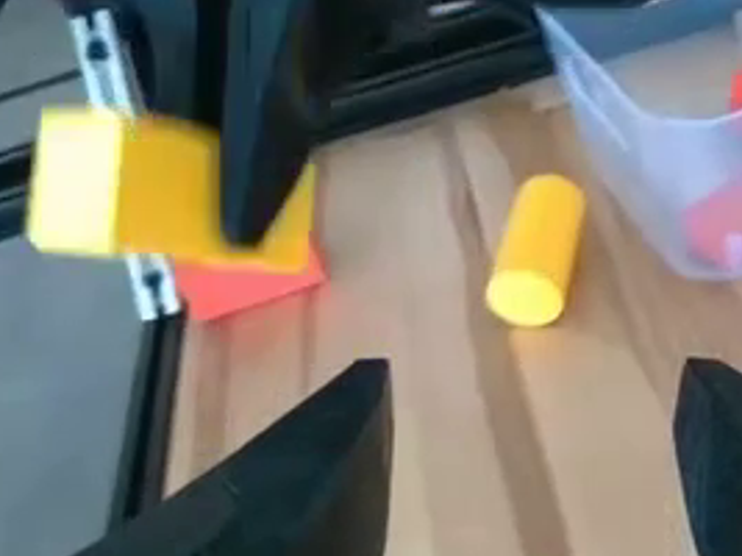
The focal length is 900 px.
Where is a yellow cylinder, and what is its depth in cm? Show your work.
Pixel: (537, 251)
Edges: (501, 239), (573, 261)
Span in the image = √((573 - 501)² + (261 - 239)²) = 75 px
True span ≈ 3.0 cm
Distance = focal length · true span / span in the image = 900 · 3.0 / 75 = 36.0 cm
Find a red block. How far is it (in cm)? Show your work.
Pixel: (223, 293)
Edges: (182, 292), (326, 278)
Span in the image = √((326 - 182)² + (292 - 278)²) = 145 px
True span ≈ 6.4 cm
Distance = focal length · true span / span in the image = 900 · 6.4 / 145 = 39.7 cm
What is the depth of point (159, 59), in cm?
22.1
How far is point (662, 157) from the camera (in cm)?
31.0
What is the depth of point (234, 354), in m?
0.390
